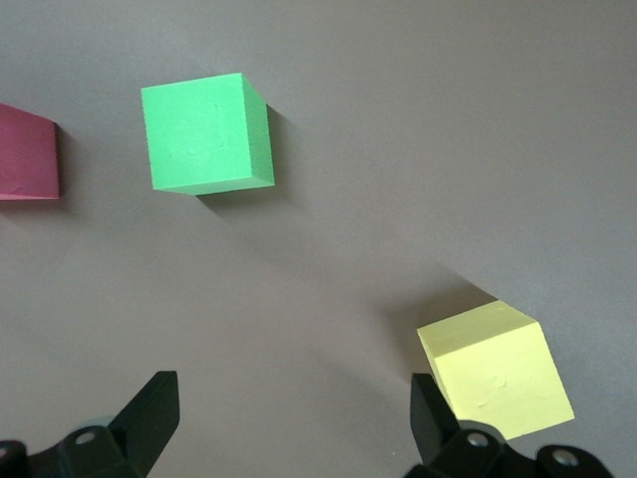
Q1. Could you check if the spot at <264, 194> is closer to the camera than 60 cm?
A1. Yes

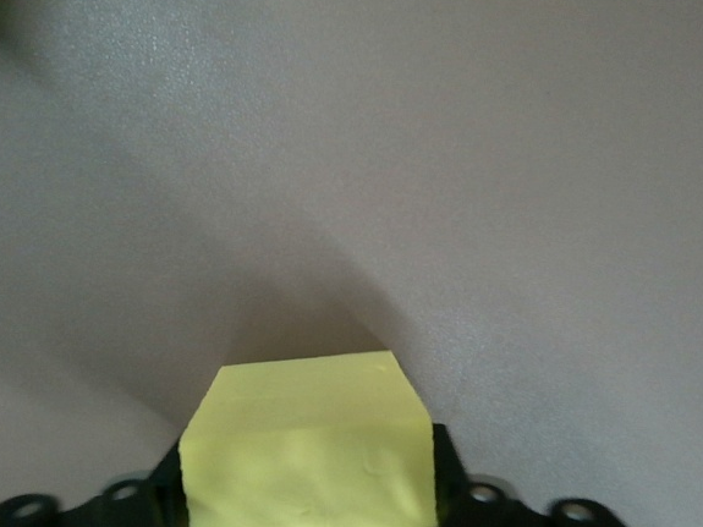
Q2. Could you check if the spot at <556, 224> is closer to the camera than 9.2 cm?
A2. No

